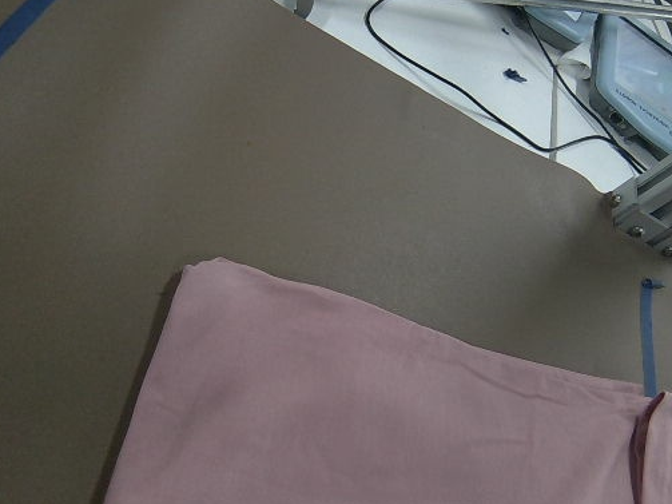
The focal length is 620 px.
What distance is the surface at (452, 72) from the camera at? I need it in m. Roughly 0.629 m.
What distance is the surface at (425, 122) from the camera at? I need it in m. Roughly 0.400 m.
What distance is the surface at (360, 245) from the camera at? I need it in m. Roughly 0.327 m.
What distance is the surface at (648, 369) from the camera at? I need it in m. Roughly 0.380 m.
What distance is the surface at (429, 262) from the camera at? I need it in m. Roughly 0.342 m.
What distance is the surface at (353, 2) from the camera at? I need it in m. Roughly 0.612 m.
